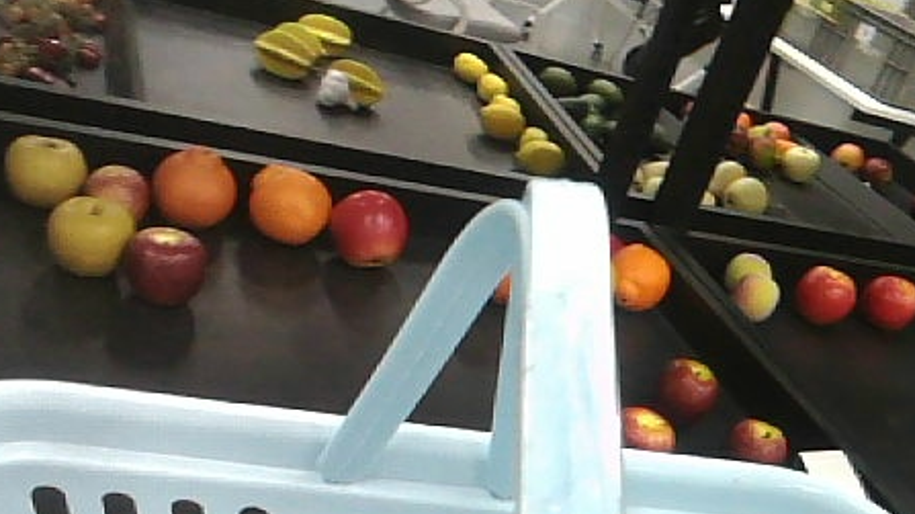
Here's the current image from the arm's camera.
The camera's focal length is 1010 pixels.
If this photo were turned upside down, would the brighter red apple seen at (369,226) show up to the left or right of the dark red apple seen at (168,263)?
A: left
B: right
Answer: A
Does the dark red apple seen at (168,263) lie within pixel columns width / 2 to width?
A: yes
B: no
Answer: B
